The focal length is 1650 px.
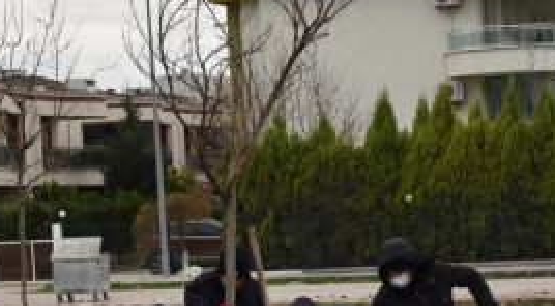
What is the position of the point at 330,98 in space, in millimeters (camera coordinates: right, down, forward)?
(1652, -1713, 51491)

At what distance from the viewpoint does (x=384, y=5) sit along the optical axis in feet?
175

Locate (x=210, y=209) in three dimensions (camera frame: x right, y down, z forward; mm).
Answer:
(-2159, 1834, 53110)

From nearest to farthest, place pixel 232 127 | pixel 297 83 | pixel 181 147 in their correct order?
pixel 232 127 → pixel 297 83 → pixel 181 147

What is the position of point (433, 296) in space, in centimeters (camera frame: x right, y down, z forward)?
(97, 90, 1020)

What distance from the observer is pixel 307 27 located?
10.1 metres

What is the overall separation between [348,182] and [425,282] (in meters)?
31.4

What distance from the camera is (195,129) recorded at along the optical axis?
11.1 metres

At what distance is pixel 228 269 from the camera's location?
9445 millimetres

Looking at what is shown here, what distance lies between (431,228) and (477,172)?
183 centimetres

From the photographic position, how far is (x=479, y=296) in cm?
1063

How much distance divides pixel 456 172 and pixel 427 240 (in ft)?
6.15

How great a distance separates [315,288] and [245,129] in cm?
2407

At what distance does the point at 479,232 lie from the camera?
4019 cm

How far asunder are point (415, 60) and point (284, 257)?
13271 mm

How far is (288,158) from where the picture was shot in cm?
4206

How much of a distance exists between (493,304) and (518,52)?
134 ft

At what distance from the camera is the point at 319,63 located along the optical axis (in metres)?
52.4

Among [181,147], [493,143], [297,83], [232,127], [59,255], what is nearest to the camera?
[232,127]

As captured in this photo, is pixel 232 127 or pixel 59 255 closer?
pixel 232 127

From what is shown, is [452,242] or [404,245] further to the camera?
[452,242]

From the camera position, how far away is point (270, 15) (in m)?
50.2
